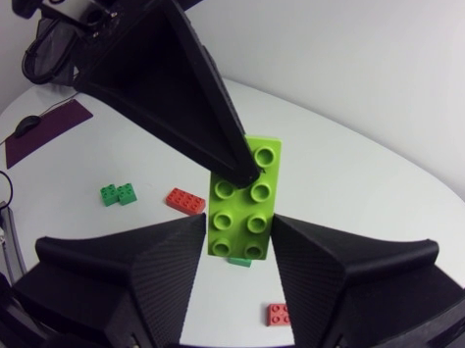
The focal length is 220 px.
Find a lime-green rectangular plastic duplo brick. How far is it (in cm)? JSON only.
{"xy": [241, 206], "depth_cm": 10.2}
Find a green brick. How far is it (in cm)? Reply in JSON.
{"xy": [126, 190], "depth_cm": 36.8}
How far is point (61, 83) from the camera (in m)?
0.684
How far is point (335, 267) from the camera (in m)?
0.040
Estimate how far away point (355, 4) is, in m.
0.458
